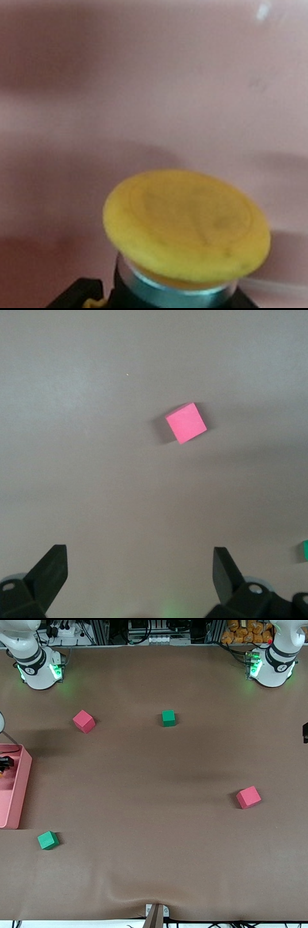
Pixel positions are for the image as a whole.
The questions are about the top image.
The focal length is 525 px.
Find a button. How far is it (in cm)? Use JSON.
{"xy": [183, 242], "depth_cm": 11.5}
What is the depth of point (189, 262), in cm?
11.1
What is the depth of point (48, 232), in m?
0.186
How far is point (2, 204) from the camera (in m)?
0.184
